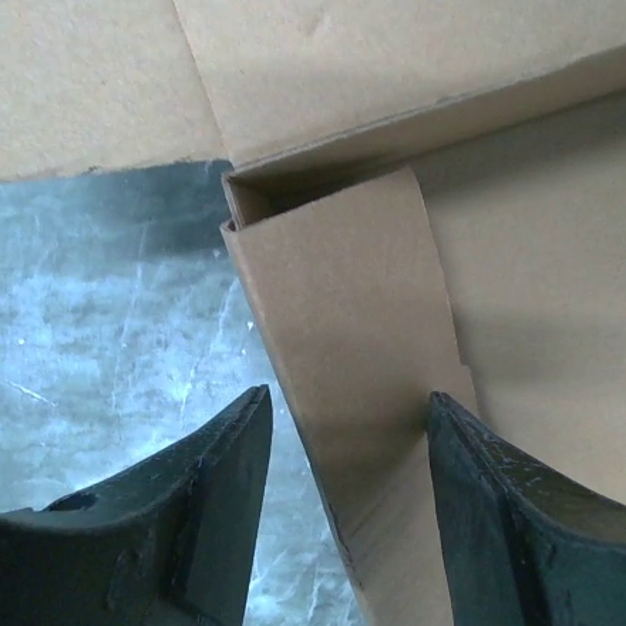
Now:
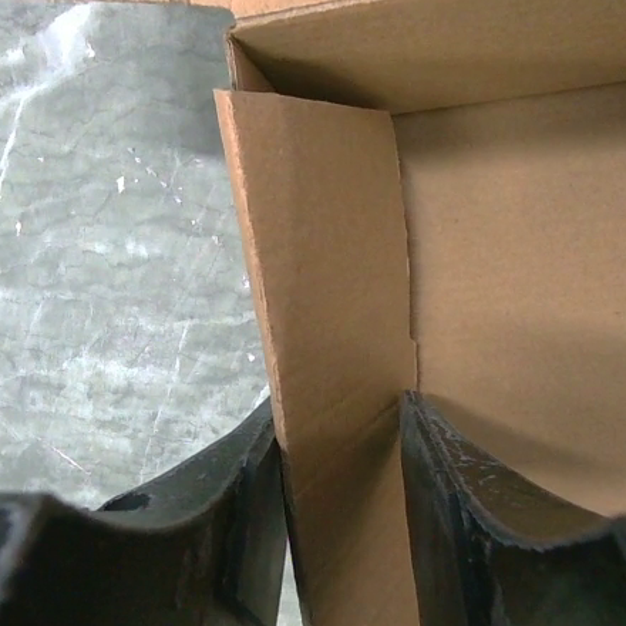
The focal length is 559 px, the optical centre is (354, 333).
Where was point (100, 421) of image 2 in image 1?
[61, 345]
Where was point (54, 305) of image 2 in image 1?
out of view
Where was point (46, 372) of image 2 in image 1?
out of view
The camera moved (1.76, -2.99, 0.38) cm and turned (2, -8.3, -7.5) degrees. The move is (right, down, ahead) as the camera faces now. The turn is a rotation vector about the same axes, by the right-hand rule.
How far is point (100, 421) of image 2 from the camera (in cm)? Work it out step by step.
Same point in image 1: (61, 345)
Lens distortion: small
Without the rotation = (61, 345) rotated by (-2, 8.3, 7.5) degrees = (157, 332)
Disparity in y = 332 - 421 = -89 px
Pixels from centre = 332 - 333 = -1 px
Depth = (focal length × move down - pixels from centre × move ahead) / disparity = (559 × (-2.99) - (-1) × 0.38) / (-89) = (-1671.41 - (-0.38)) / (-89) = -1671.03 / (-89) = 18.8 cm
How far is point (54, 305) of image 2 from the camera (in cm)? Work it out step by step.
Same point in image 1: out of view, so can't triangulate
Depth by eye ≈ 17.7 cm
